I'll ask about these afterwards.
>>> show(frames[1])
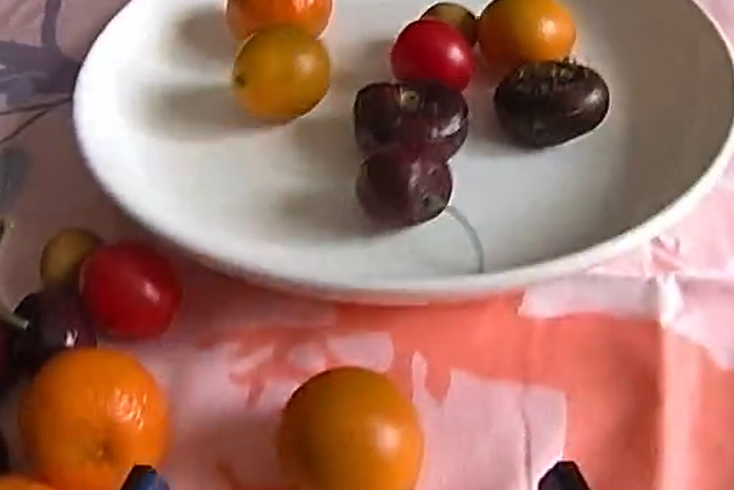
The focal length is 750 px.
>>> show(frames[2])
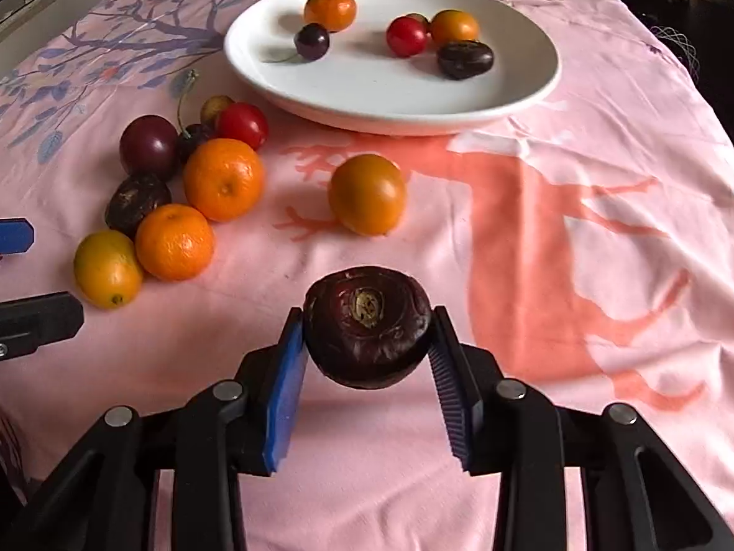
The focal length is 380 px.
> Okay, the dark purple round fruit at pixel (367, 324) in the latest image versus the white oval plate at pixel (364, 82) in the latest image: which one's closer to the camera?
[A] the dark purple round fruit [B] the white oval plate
A
